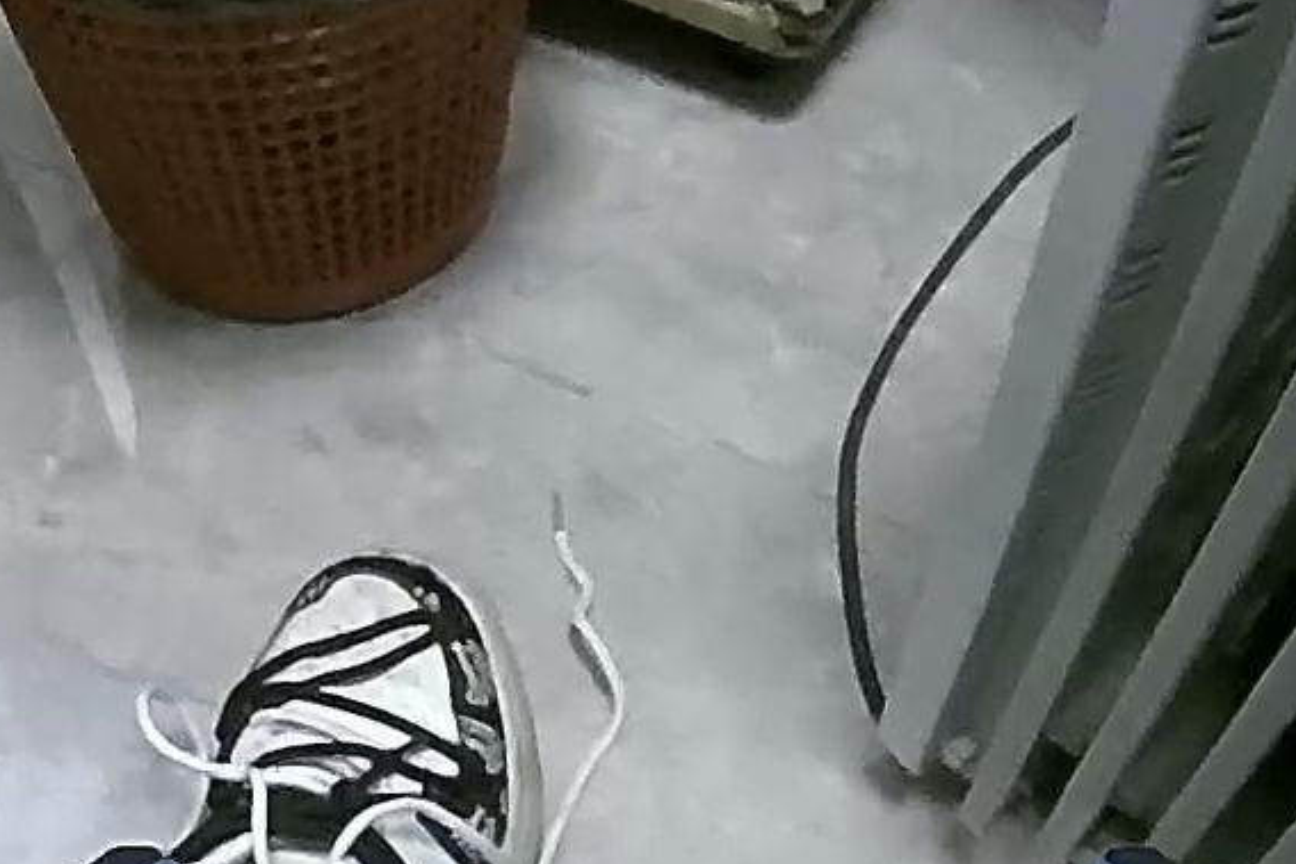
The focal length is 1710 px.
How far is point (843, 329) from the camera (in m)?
0.748
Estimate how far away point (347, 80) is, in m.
0.621
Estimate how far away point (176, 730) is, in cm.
62.9
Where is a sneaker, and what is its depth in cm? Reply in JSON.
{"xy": [368, 849], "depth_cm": 51.3}
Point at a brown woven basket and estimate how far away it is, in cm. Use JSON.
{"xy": [290, 160], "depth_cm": 64.8}
